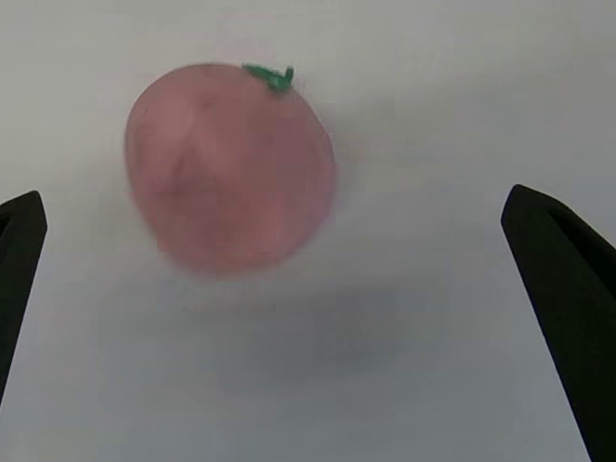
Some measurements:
Question: What distance is pixel (10,169) from the camera at in mm? A rough figure will do.
Answer: 203 millimetres

Question: What's the camera's distance to pixel (417,368) in mm? A rough figure will do.
Answer: 233 millimetres

Question: Where along the depth axis is pixel (242,281), counting from the camera in mm? A rough figure will do.
Answer: 220 millimetres

